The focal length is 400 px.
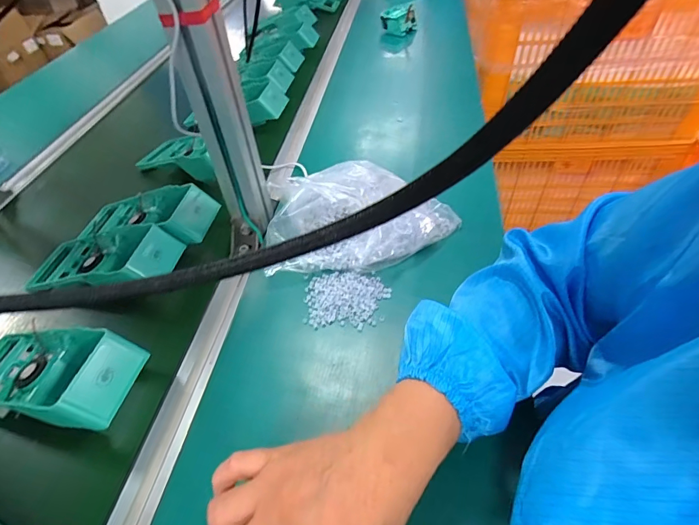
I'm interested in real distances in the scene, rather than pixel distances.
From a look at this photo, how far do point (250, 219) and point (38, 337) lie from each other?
9.99 inches

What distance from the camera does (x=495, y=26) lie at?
101.9 centimetres

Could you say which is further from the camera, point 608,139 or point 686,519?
point 608,139

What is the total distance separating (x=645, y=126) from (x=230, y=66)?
1.257 m

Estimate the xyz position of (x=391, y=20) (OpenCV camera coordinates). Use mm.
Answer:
(104, -602, 1007)

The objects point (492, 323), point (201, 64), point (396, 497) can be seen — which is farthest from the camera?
point (201, 64)

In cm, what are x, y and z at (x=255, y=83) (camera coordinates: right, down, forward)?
(-17.9, -34.1, 76.5)

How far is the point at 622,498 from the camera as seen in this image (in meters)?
0.191

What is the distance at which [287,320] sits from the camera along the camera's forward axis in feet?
1.424

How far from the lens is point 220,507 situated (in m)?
0.243

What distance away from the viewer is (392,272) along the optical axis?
0.467 metres

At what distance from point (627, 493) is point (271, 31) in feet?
3.876

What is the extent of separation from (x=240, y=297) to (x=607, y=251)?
349mm

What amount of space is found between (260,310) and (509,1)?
3.174ft

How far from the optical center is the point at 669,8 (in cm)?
94.1

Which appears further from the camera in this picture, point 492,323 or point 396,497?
point 492,323

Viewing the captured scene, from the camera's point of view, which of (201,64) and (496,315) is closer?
(496,315)

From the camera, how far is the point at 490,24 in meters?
1.026

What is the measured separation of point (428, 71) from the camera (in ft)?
3.258

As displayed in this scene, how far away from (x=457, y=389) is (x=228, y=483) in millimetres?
160

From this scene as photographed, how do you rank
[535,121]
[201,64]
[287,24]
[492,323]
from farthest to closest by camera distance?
1. [535,121]
2. [287,24]
3. [201,64]
4. [492,323]

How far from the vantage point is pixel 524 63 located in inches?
42.74

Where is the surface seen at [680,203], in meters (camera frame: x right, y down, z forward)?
(0.195, -0.035, 0.241)
